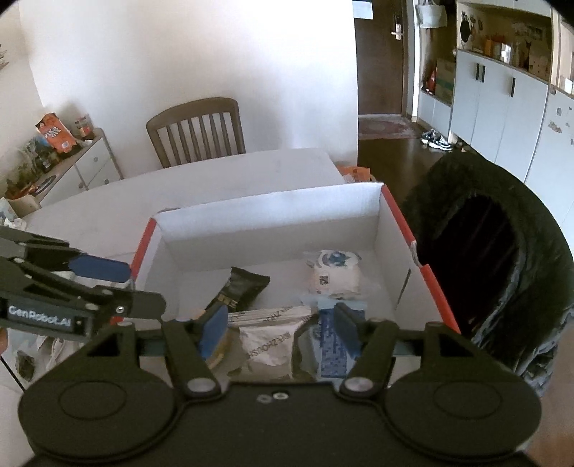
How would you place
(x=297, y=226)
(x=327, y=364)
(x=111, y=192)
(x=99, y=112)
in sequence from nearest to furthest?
(x=327, y=364), (x=297, y=226), (x=111, y=192), (x=99, y=112)

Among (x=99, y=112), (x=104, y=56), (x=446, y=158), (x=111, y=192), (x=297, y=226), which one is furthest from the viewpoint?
(x=99, y=112)

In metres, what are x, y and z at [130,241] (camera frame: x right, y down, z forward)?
(-0.281, -0.007, 0.435)

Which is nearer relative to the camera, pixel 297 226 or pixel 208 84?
pixel 297 226

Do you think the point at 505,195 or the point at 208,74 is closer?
the point at 505,195

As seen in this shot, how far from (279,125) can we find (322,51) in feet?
1.379

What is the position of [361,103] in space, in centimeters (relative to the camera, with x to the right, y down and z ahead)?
(87.6, -157.7, 257.3)

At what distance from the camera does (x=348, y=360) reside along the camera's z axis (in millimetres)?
208

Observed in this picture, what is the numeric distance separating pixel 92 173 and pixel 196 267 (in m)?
1.075

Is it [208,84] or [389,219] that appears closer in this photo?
[389,219]

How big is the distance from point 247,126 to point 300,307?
112.8cm

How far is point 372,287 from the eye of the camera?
0.309 meters

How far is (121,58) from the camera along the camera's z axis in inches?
32.26

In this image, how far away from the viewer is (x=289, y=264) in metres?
0.351

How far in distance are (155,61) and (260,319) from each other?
3.992ft

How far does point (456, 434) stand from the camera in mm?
34

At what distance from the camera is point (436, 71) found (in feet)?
5.963

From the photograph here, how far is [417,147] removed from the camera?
7.005 feet

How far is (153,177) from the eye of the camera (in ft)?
1.960

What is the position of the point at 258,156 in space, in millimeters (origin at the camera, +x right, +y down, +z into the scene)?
(-55, -203, 587)

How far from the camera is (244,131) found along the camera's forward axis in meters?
1.191

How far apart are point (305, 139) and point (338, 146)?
17.7cm

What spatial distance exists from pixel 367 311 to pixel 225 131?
1094 mm
